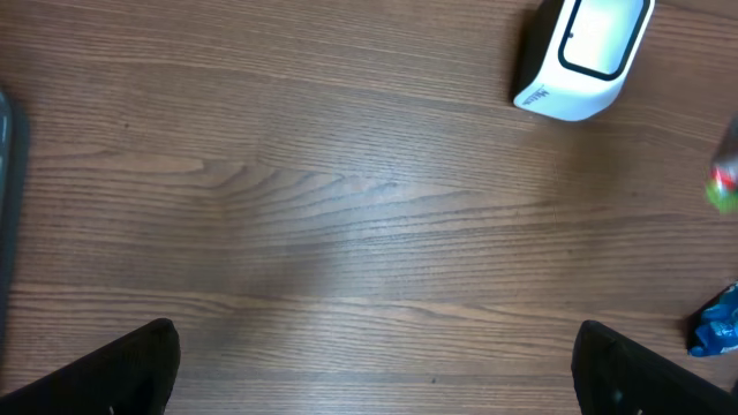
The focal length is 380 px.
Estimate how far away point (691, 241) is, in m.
0.448
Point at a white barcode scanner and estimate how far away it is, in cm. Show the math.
Location: (585, 35)
Edges: (529, 38), (630, 66)
Span in the image = sqrt((630 - 529)**2 + (66 - 38)**2) = 105 px
Real span ~ 10.0 cm
Depth = focal length * real span / span in the image = 380 * 10.0 / 105 = 36.2 cm
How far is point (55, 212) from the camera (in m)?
0.325
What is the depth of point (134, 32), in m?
0.342
